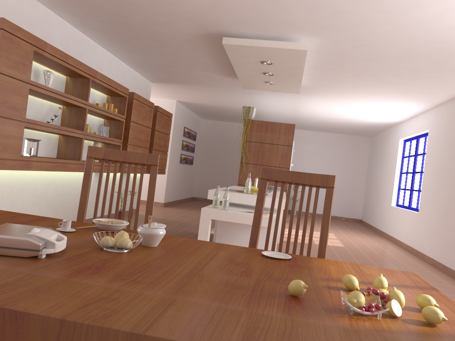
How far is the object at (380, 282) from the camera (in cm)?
110.8
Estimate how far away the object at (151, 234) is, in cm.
134.0
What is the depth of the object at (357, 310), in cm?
90.1
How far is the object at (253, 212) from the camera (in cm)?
386.6
